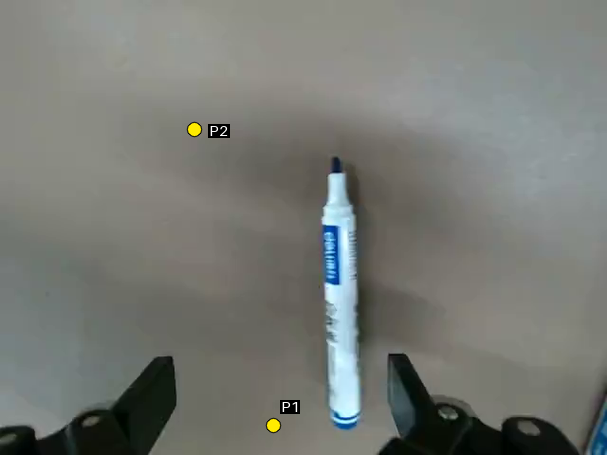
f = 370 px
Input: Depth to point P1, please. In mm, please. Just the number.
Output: 213
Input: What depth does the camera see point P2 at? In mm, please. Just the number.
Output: 185
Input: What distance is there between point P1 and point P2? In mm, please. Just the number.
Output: 171
